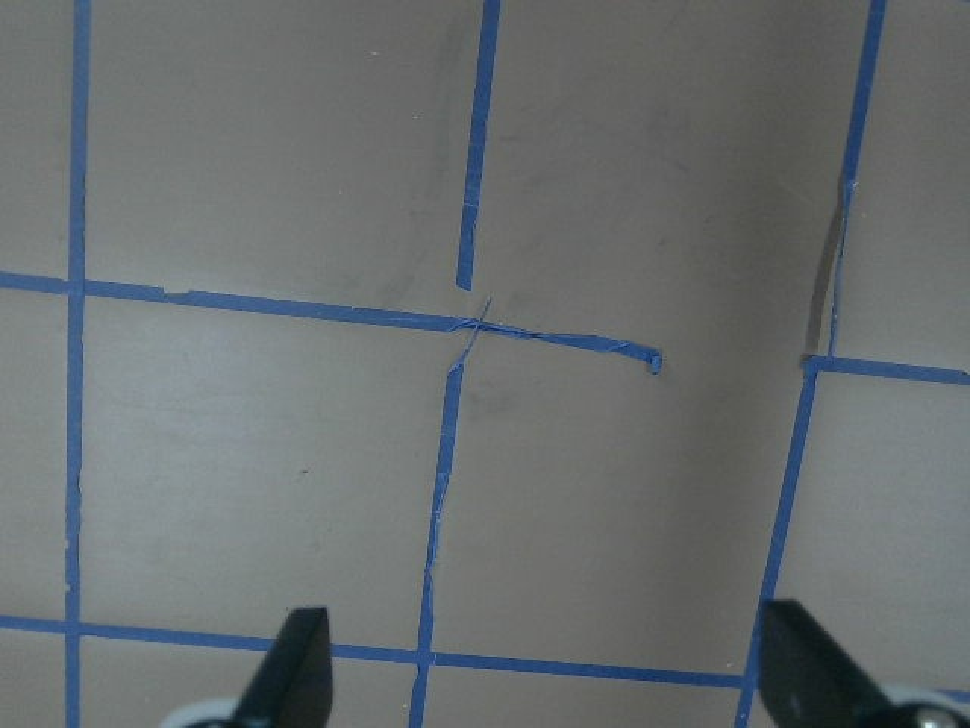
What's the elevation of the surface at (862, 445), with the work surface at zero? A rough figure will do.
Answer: Its height is 0 cm.
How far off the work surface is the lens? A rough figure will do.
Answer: The camera is at 46 cm.
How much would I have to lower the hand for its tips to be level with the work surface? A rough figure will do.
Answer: The tips are 31 cm up.
